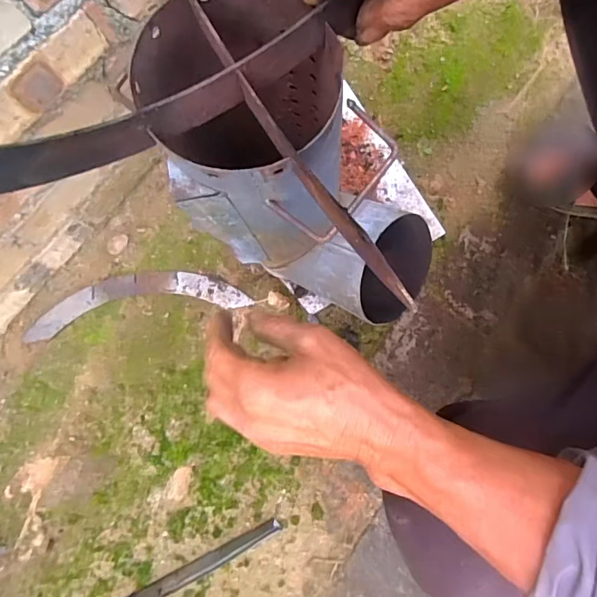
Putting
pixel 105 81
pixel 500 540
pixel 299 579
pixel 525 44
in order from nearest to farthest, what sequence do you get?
pixel 500 540 → pixel 105 81 → pixel 299 579 → pixel 525 44

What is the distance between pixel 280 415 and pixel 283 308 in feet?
1.123

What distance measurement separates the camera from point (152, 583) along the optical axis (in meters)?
0.608

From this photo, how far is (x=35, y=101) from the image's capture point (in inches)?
18.40

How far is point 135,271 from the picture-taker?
26.21 inches

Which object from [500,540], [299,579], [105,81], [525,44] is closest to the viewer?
[500,540]

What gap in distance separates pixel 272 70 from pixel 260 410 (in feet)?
0.641

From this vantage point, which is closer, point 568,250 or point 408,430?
point 408,430

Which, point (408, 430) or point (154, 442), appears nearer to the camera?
point (408, 430)

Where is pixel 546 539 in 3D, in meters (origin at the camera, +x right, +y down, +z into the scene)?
(0.136, 0.130, 0.236)

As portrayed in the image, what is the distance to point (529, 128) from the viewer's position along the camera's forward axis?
65.6cm

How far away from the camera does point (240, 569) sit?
603mm

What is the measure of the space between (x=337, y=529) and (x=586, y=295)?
466mm

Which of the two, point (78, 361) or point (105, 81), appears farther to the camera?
point (78, 361)

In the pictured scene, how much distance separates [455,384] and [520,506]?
36.6 cm

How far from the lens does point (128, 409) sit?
0.648 meters

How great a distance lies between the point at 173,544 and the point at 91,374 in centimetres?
24.0

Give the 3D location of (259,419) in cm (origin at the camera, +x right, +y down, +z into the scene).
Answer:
(-2.0, 7.1, 28.3)

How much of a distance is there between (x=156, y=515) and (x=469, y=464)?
1.600 feet

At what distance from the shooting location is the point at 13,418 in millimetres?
649

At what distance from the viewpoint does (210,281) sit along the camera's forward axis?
64.2 centimetres

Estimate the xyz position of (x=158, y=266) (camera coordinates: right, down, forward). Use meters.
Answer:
(-0.187, -0.048, 0.664)

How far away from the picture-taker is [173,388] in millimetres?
643
